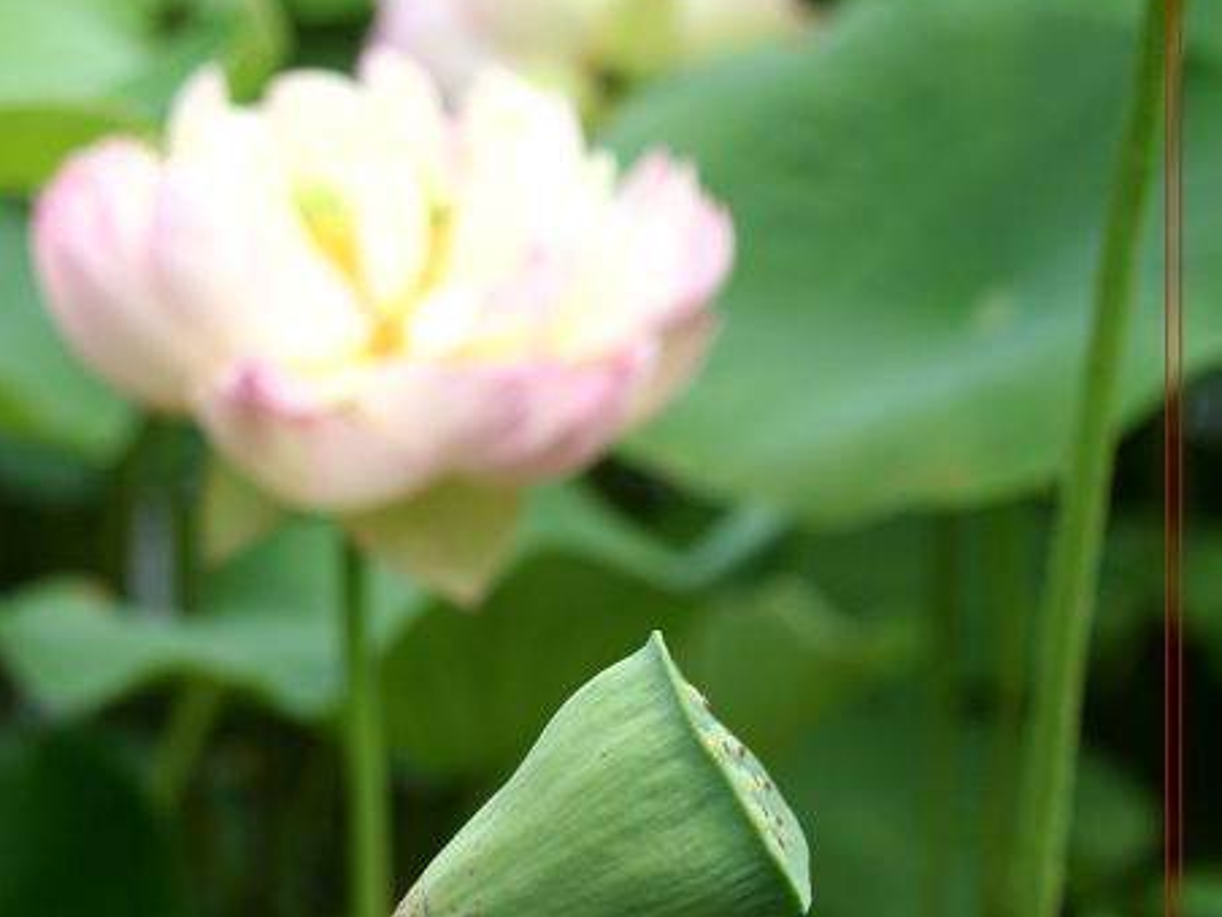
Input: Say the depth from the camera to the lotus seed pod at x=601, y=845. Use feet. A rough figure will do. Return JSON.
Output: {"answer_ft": 3}
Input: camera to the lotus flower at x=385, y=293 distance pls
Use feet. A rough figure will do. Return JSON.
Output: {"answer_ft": 4}
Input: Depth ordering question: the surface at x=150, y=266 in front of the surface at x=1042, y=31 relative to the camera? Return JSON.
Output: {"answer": true}
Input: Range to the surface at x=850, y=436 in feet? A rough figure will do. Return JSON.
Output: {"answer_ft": 5}
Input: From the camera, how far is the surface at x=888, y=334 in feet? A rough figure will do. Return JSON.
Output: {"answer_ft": 5}
